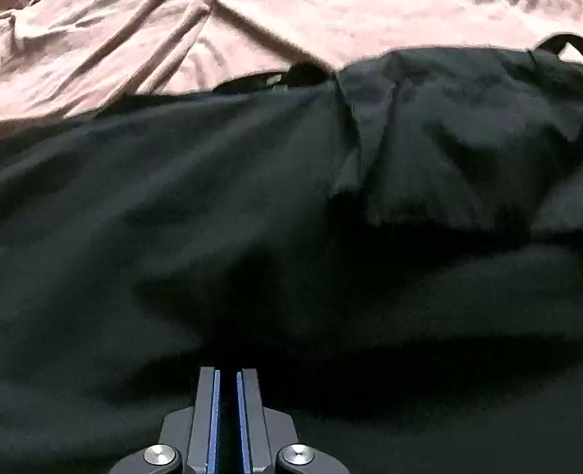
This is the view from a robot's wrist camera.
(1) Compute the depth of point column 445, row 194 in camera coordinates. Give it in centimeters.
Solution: 11.1
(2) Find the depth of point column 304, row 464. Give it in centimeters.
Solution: 7.1
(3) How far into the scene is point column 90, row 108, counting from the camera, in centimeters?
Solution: 21.3
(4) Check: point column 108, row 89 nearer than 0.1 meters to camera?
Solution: No
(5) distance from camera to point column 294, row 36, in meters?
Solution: 0.207
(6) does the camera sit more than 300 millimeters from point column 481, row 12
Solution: No
